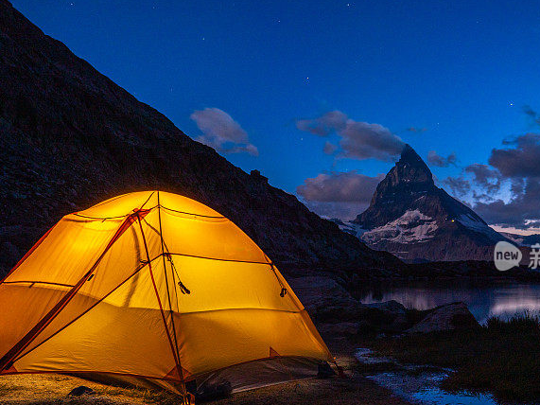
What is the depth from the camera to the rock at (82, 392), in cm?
598.8
